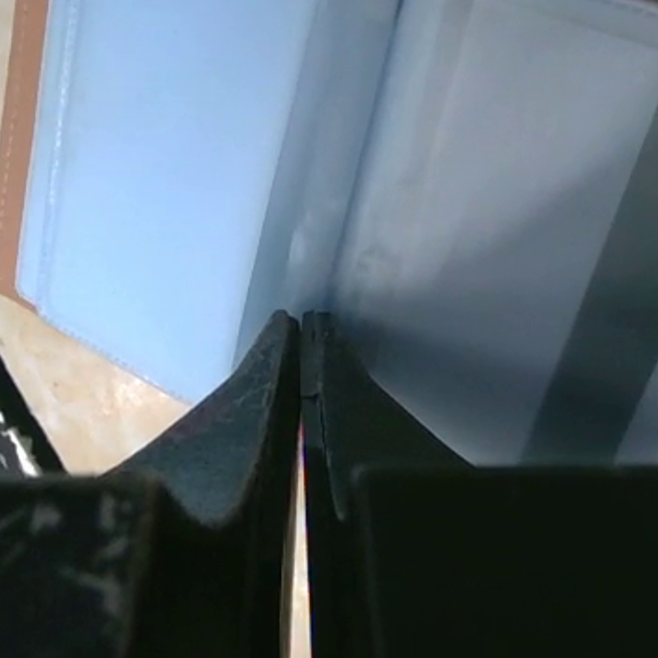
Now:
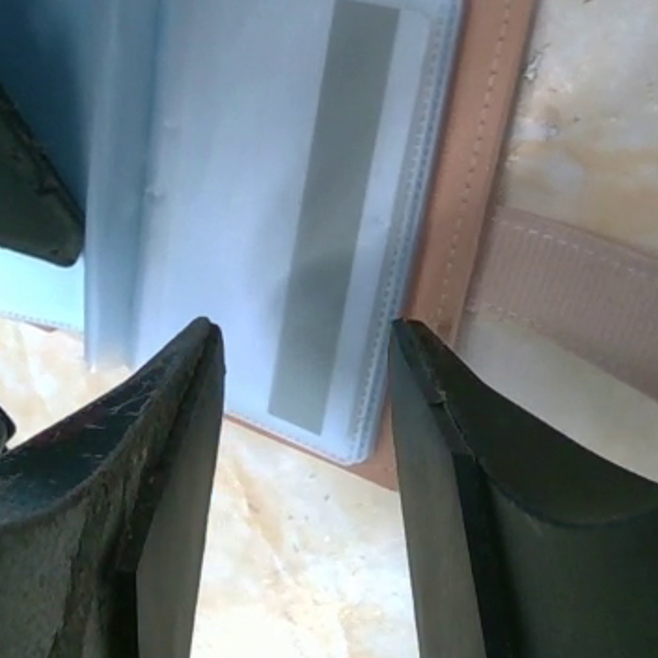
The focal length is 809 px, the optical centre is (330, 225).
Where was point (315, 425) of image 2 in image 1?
hidden
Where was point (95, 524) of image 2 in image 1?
on the gripper
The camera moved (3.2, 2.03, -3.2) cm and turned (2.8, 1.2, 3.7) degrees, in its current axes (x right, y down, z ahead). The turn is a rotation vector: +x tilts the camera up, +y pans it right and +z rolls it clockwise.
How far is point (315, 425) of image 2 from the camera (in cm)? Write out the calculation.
In image 1: hidden, so can't triangulate
Depth by eye ≈ 16.8 cm
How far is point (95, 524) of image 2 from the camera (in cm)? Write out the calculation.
In image 1: it moves with the camera, so can't triangulate
Depth by eye ≈ 6.6 cm
